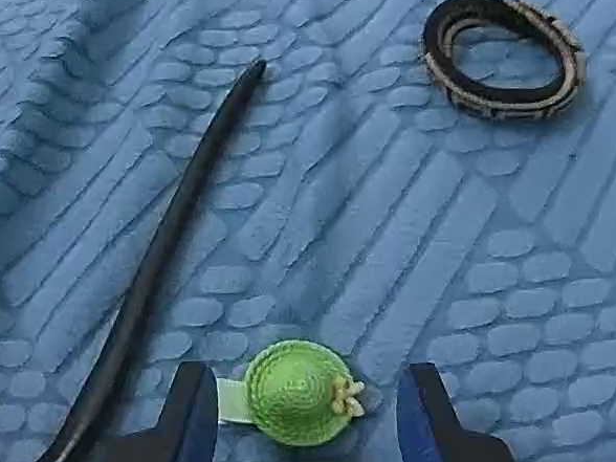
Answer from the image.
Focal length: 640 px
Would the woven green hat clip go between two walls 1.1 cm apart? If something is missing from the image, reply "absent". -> no
